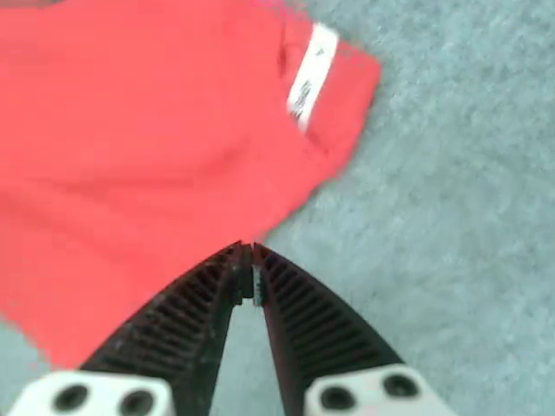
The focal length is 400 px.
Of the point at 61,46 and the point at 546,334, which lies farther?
the point at 546,334

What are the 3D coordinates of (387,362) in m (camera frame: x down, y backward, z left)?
(0.031, -0.083, -0.022)

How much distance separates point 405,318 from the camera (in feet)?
0.735

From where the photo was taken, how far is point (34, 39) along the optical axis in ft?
0.528

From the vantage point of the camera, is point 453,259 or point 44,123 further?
point 453,259

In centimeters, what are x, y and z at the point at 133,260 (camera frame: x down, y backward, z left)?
(2.6, -20.2, 7.2)

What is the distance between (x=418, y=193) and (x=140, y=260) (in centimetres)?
14.0

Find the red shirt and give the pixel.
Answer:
(127, 152)

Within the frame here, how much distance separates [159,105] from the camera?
173 mm

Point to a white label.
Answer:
[311, 73]

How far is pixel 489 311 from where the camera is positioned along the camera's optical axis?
0.225 metres

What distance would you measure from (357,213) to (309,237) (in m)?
0.027

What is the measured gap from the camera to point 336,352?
8.6cm

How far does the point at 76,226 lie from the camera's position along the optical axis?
0.193 m

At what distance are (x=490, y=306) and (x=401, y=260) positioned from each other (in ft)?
0.199

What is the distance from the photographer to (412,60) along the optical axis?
0.562 ft

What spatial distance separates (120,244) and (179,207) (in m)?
0.035

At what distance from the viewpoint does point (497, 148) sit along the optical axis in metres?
0.188

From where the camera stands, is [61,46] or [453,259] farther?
[453,259]
